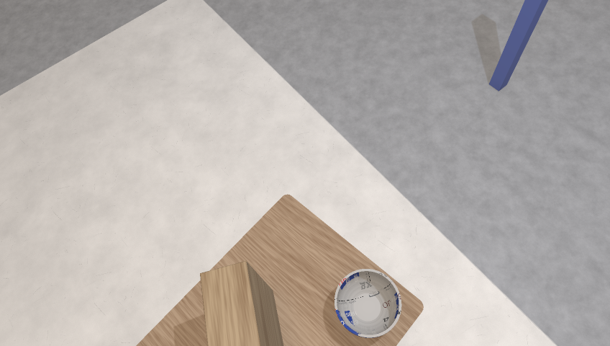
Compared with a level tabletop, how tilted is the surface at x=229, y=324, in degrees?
0
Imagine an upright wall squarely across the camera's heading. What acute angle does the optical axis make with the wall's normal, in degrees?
61
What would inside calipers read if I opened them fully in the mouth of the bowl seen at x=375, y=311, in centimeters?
7.7
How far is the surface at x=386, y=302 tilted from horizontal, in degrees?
41
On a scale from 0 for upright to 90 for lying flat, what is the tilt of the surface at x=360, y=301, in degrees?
90
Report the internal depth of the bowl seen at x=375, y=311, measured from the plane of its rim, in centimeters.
3.7
